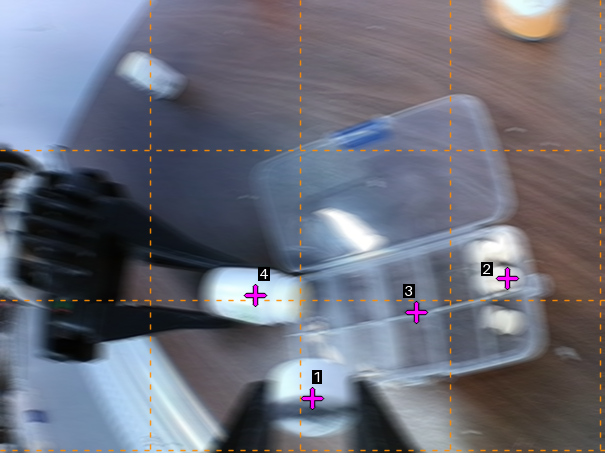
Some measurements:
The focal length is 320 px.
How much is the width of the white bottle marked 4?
3 centimetres.

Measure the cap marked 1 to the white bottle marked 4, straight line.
8 centimetres.

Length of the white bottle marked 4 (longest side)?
5 centimetres.

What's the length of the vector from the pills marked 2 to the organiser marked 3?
5 centimetres.

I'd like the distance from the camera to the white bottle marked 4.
15 centimetres.

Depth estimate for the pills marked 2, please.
14 centimetres.

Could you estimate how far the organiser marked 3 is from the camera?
16 centimetres.

